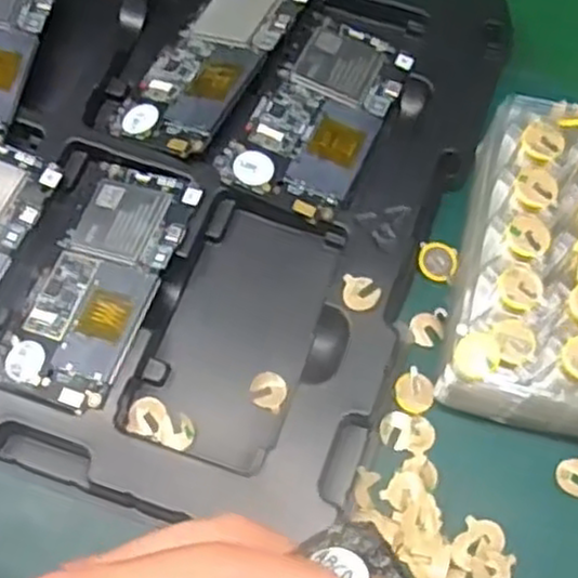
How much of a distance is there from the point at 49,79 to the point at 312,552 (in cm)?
30.3

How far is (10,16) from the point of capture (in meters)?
0.44

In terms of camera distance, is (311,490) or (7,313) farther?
(7,313)

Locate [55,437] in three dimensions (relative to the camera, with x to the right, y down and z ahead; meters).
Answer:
(-0.106, 0.067, 0.356)

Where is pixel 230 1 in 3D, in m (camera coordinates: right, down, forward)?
(-0.034, -0.164, 0.457)

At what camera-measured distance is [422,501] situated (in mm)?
357

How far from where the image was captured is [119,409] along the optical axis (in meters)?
0.36

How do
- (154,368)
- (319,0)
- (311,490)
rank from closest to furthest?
1. (311,490)
2. (154,368)
3. (319,0)

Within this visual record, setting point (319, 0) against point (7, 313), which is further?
point (319, 0)

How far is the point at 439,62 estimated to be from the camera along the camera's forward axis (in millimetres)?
424

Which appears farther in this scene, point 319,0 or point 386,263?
point 319,0

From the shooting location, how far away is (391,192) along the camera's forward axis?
402 mm

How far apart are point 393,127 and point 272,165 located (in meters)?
0.07

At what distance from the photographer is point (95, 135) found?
0.42m

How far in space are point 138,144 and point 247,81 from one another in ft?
0.22

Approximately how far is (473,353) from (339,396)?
64mm

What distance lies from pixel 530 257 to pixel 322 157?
0.397 ft

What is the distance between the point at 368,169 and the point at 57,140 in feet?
0.53

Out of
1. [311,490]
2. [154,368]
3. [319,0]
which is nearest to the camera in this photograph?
[311,490]

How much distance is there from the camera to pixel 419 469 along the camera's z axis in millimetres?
364

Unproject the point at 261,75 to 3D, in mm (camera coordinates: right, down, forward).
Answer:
(-15, -114, 427)

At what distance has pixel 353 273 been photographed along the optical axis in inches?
15.13

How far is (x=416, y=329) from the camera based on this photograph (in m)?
0.39
